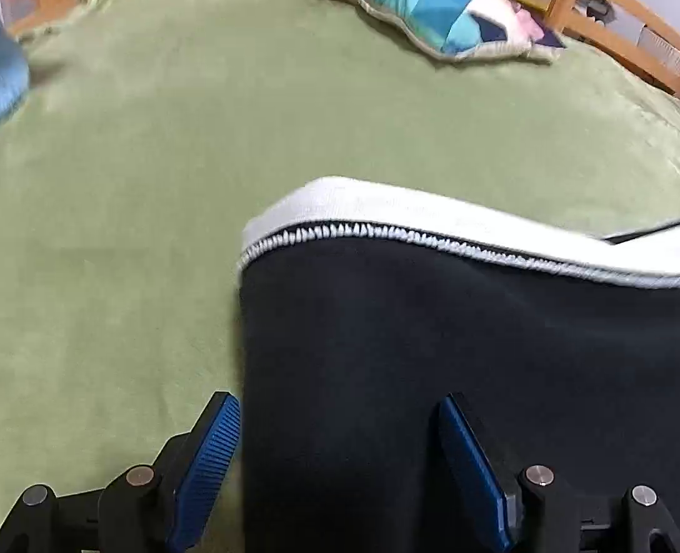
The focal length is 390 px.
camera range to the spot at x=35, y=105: 28 centimeters
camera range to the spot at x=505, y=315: 16 centimeters
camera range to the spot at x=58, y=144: 24 centimeters
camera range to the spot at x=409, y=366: 13 centimeters
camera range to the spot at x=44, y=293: 16 centimeters
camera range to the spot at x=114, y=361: 15 centimeters
